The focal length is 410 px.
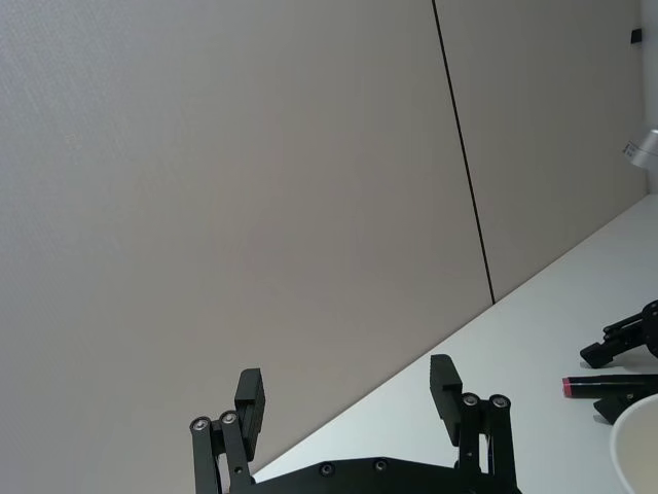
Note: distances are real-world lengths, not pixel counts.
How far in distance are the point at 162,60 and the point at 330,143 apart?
15.2cm

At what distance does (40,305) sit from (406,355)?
0.343m

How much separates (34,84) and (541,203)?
55.6 centimetres

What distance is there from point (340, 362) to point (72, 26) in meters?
0.350

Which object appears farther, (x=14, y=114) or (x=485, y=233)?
(x=485, y=233)

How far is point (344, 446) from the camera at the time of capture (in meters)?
0.366

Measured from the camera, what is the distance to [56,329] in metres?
0.280

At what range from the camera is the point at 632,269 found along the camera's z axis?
0.496 metres

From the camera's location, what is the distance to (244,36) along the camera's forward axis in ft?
1.062

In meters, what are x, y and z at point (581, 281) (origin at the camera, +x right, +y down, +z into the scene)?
(0.316, 0.050, 0.505)

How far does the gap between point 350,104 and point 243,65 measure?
105 millimetres

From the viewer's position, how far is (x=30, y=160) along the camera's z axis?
262 millimetres

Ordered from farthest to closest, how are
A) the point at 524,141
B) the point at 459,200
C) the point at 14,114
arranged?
the point at 524,141
the point at 459,200
the point at 14,114

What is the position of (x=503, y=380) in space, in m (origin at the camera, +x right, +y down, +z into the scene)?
(0.165, 0.133, 0.385)

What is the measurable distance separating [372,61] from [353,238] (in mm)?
171

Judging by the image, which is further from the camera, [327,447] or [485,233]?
[485,233]

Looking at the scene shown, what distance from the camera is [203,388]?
33.8 centimetres

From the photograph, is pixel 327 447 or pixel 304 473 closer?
pixel 304 473

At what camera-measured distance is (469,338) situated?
0.463 m

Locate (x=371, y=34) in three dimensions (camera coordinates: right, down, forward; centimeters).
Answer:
(3.9, -19.6, 38.2)

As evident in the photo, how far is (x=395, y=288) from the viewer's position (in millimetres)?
431

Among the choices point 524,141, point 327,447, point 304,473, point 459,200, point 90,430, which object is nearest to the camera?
point 304,473

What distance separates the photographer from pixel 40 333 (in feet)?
0.903
